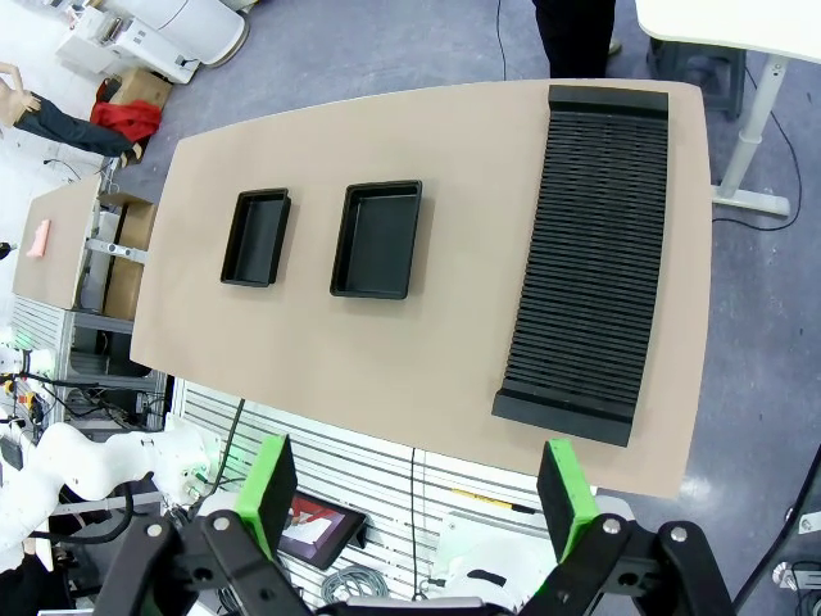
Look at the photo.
Can you estimate how long the tray at pixel (380, 214) is? Answer: 18.7 cm.
What is the true 3D distance from the long black ribbed rack at pixel (574, 372) to the tray at pixel (380, 214)? Answer: 39.9 cm.
Checking: how far is the long black ribbed rack from my camera right now? Answer: 55.9 cm.
